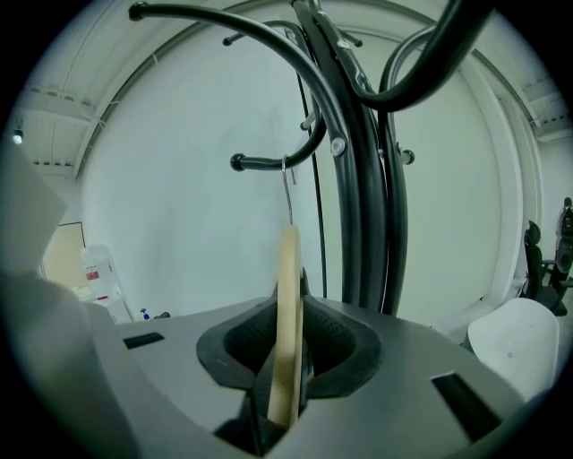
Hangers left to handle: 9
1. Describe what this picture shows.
A fisheye view shows a gripper around a light wooden hanger with a metal hook, in front of a black coat rack with curved arms in a white room.
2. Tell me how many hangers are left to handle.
There are 9 hangers left to handle.
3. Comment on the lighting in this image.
The scene is brightly and fairly evenly lit.
4. farther from camera: the surface at <244, 278> or the surface at <287, 149>?
surface at <244, 278>
5. Depth to the surface at <264, 304>, please. In millimeters, please.
87
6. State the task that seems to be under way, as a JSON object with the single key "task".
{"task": "hanging a wooden hanger on a coat rack or taking it off"}
7. The low peg at <264, 165> — depth? In millimeters, please.
133
